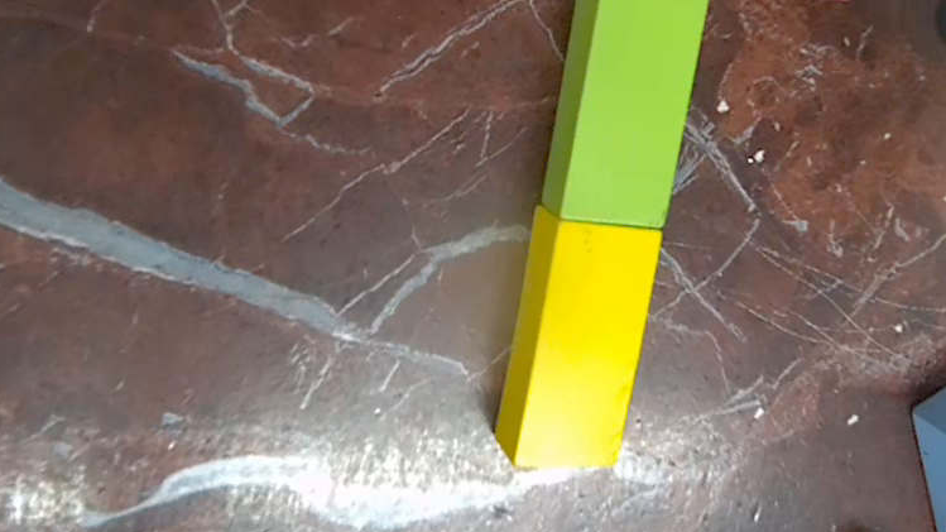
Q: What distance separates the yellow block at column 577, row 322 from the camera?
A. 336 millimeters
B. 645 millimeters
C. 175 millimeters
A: C
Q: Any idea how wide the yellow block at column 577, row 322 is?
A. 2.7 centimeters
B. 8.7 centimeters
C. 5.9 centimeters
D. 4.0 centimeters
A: A
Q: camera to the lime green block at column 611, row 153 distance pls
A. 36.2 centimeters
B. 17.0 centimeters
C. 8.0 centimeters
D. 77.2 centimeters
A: B
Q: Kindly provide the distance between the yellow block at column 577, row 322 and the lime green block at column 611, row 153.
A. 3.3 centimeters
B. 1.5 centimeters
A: A
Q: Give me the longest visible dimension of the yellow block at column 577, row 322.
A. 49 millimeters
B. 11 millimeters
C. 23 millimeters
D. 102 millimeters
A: A
